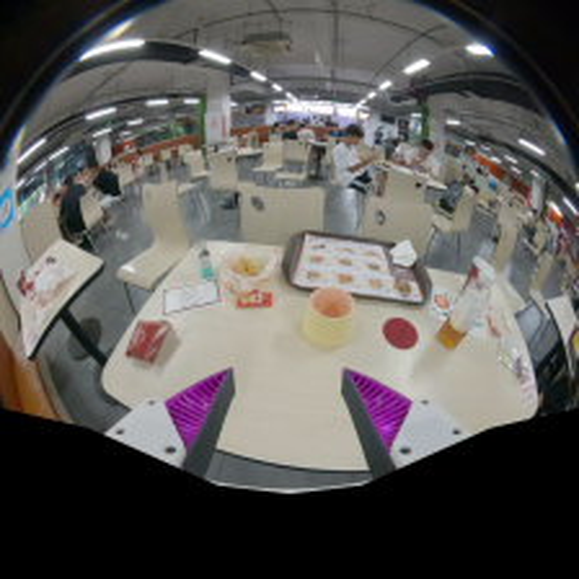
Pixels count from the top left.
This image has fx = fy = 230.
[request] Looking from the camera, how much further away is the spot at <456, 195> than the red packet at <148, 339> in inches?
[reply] 60.7 inches
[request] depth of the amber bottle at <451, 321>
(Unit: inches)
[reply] 15.8 inches
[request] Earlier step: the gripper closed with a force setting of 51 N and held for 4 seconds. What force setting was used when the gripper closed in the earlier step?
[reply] 51 N.
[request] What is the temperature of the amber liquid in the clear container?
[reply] The photo cannot show that.
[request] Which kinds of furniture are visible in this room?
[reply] Tables and chairs.
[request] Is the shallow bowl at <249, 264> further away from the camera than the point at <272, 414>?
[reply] yep
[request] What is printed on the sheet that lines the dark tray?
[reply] The sheet shows rows of repeated pictures of brownish, food-like items on a pale background.
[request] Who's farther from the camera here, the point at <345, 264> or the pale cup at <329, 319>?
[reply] the point at <345, 264>
